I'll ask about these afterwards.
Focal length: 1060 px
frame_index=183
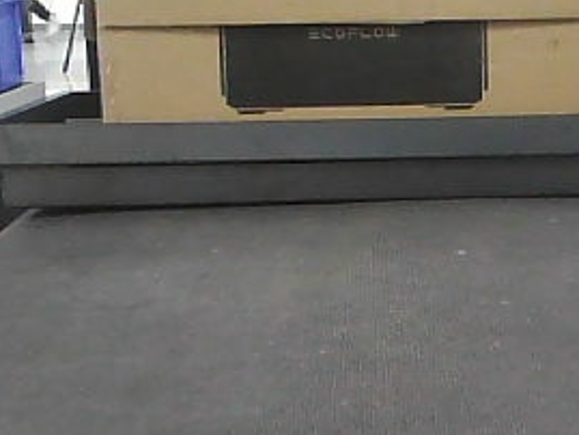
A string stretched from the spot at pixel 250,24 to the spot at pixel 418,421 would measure 505 mm.
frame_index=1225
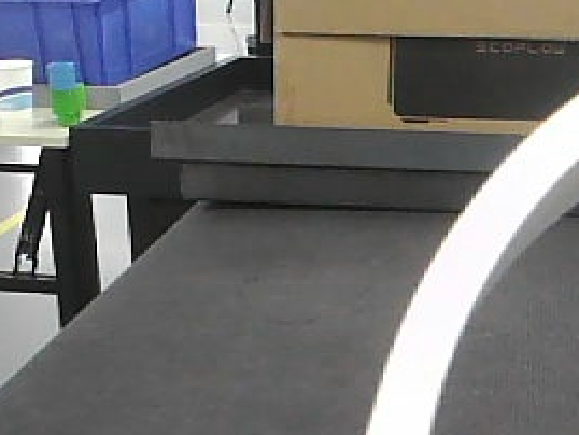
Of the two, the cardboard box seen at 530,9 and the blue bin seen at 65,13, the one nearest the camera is the cardboard box.
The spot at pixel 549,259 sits 853 mm from the camera.
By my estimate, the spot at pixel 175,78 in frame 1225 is 1778 mm from the camera.
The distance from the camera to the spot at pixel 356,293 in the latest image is 803 mm.
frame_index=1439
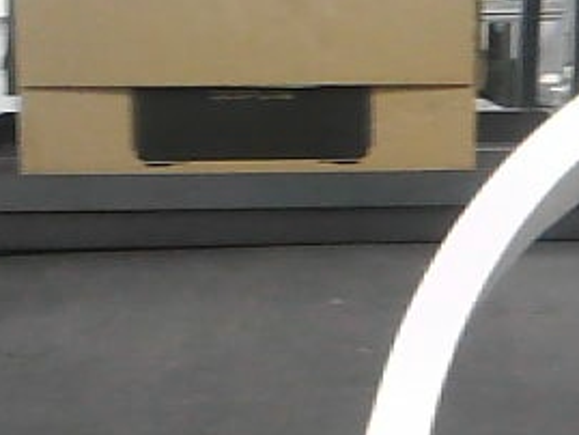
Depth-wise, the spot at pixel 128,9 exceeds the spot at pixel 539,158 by 887 mm.
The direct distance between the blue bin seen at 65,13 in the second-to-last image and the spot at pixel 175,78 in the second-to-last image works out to 251 mm.
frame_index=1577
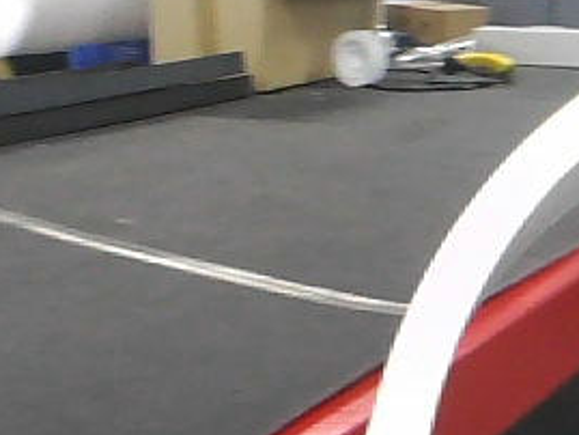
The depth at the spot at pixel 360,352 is 800 mm.
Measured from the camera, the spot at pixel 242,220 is 1155 mm away.
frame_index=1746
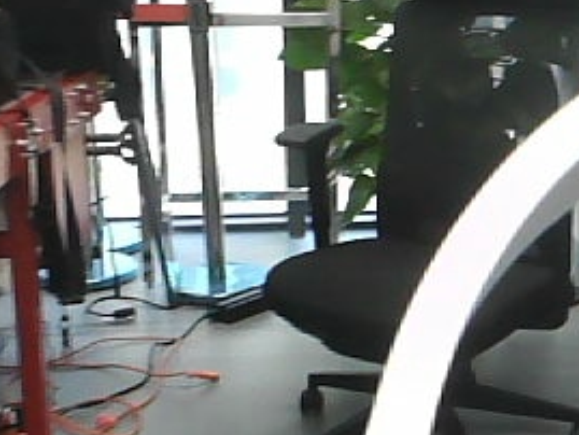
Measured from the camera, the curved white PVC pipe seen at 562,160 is 102 mm away.
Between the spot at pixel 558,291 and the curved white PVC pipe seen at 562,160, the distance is 2033 mm.
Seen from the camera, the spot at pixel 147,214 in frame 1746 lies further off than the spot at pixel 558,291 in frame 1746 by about 905 mm.
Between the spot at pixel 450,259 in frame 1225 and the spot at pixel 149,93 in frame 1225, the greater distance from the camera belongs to the spot at pixel 149,93 in frame 1225.
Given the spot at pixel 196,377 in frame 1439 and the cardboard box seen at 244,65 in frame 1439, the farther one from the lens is the cardboard box seen at 244,65 in frame 1439.
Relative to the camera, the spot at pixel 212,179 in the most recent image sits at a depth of 3059 mm.
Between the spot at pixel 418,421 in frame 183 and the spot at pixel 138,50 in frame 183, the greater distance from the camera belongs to the spot at pixel 138,50 in frame 183.
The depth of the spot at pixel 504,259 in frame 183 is 776 mm.
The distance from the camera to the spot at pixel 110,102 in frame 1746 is 2457 mm.
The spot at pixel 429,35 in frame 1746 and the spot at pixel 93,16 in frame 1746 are 710 mm apart.
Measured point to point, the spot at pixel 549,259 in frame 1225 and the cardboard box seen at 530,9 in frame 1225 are 231 mm apart.
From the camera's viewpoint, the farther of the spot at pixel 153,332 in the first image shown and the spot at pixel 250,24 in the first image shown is the spot at pixel 250,24 in the first image shown.
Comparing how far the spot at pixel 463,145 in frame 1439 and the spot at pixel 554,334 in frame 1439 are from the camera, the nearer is the spot at pixel 554,334 in frame 1439.
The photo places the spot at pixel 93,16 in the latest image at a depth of 2197 mm.
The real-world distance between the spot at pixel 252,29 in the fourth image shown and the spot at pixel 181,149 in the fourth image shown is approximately 425 mm.
